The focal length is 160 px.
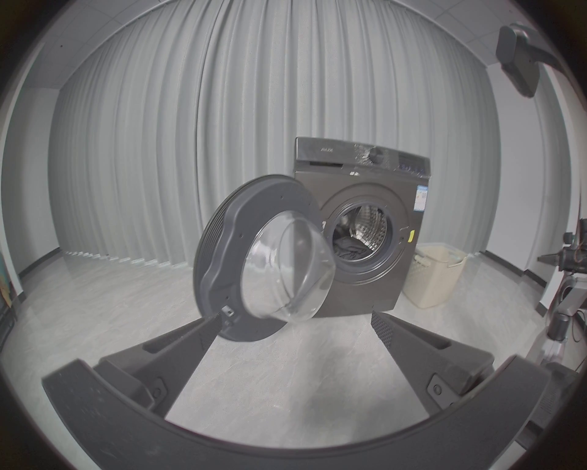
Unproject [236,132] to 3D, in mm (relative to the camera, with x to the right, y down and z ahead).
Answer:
(-380, -694, 933)

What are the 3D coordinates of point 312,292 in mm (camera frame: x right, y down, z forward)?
(47, 136, 364)

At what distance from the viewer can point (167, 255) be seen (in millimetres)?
1185

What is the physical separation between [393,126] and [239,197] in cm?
128.2

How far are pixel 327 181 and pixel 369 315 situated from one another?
0.754 meters

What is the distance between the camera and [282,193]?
1.138 ft

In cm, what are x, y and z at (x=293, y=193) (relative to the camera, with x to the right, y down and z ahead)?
(0.3, -9.9, 37.8)

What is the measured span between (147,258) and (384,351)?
1.925m

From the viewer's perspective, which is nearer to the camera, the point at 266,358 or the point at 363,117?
the point at 266,358

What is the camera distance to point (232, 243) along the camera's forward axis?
26.5 cm

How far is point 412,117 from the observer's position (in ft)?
2.889

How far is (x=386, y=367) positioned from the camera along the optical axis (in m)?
0.484

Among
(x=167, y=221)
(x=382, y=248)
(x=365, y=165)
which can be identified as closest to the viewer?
(x=365, y=165)

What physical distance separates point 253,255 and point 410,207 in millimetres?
663

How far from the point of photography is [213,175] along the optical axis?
1.016 metres

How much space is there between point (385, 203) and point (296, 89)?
976mm

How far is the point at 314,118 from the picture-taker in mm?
887

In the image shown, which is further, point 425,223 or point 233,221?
point 425,223

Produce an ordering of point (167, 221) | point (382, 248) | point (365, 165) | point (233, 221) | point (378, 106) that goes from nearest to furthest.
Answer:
point (233, 221), point (365, 165), point (382, 248), point (378, 106), point (167, 221)

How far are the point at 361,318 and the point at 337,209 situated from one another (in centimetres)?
62.2

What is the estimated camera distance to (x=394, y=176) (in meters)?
0.535

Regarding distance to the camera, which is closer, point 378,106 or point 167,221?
point 378,106

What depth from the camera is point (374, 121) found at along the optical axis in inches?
35.53
